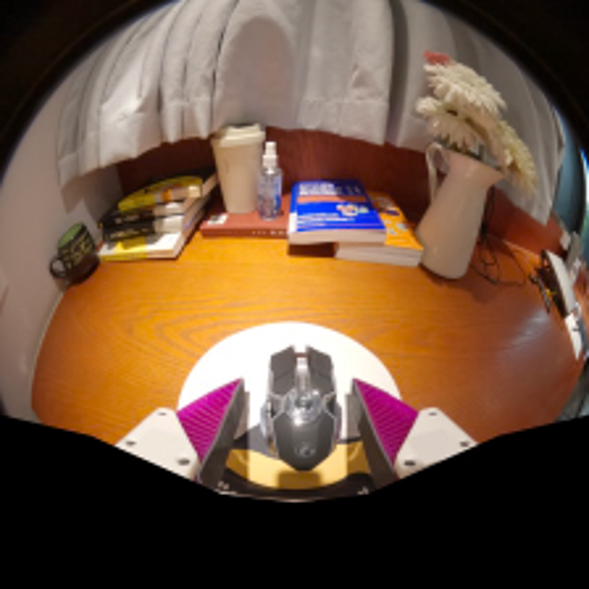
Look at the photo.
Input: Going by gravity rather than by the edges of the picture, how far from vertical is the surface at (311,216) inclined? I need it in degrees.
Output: 83
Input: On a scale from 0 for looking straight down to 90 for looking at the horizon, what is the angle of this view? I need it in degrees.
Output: 42
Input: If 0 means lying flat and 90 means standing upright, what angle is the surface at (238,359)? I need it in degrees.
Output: 0
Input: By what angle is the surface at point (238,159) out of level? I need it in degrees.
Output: 82
